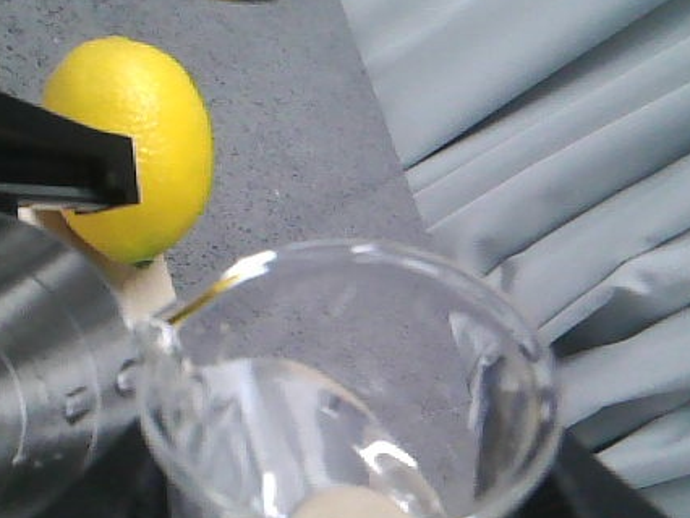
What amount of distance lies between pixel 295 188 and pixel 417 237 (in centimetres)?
15.1

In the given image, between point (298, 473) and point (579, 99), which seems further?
point (579, 99)

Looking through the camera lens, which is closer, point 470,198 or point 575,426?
point 575,426

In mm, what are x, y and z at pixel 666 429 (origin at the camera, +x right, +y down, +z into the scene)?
(217, 115, 541)

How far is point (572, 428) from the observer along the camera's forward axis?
574mm

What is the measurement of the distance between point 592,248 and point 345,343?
47.8 centimetres

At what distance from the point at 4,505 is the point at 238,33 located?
0.459 metres

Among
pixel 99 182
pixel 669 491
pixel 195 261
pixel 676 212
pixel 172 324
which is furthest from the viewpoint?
pixel 669 491

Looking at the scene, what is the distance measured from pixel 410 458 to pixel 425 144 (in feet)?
1.815

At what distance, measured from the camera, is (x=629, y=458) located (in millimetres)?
541

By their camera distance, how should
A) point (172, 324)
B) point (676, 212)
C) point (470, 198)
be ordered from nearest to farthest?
point (172, 324) < point (676, 212) < point (470, 198)

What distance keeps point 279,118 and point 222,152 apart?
0.083m

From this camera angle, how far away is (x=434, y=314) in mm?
114

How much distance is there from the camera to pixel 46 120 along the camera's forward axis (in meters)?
0.170

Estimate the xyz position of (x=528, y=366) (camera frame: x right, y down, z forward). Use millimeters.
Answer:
(24, 14, 105)

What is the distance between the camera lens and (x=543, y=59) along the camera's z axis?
60.5 cm

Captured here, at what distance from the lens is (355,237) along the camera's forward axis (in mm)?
544

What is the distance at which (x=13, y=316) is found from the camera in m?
0.122

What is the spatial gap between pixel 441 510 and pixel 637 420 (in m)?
0.480

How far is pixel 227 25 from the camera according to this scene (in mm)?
520

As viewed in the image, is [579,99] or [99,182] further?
[579,99]

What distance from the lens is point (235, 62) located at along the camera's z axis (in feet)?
1.672

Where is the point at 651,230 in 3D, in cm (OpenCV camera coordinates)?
(20.6, -1.9, 53.2)
